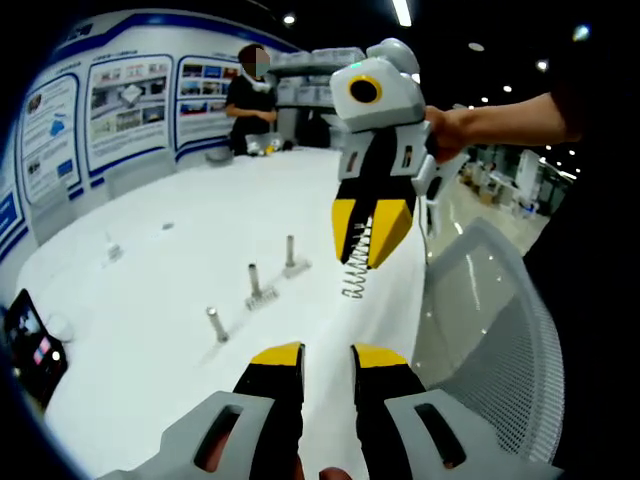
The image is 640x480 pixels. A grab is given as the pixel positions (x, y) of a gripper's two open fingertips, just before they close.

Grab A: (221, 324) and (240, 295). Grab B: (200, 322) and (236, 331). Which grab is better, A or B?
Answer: B

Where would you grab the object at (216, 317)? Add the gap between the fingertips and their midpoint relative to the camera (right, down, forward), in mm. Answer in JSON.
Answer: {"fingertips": [[213, 338], [219, 317]], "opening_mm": 32, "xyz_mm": [-128, 99, 218]}

